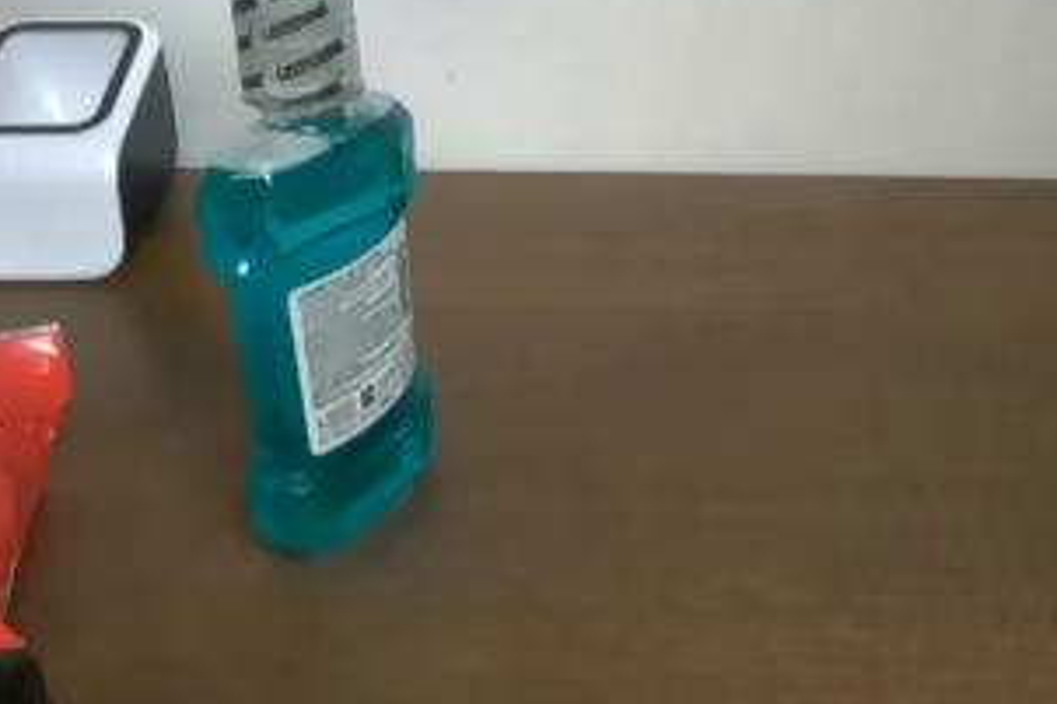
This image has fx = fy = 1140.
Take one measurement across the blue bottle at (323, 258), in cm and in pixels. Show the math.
Physical size ≈ 5.8 cm
Endpoints: (211, 267), (406, 252)
Size in pixels = √((406 − 211)² + (267 − 252)²) = 196 px
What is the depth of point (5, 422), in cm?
37.8
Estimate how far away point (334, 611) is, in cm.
33.9
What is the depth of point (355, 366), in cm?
33.8
